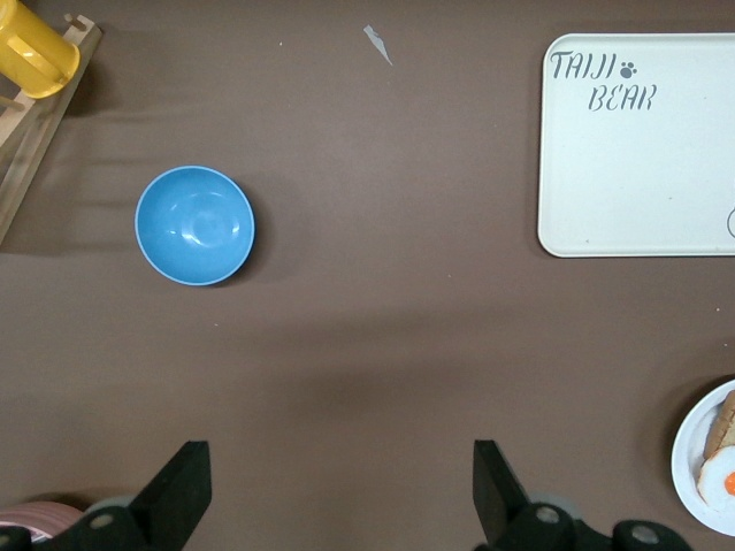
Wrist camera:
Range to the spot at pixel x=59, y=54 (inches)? 17.5 in.
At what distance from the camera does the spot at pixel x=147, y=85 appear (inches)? 20.8 in.
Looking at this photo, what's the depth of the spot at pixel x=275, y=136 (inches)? 21.2 in.
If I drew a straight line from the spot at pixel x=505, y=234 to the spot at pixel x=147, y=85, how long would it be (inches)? 18.4 in.
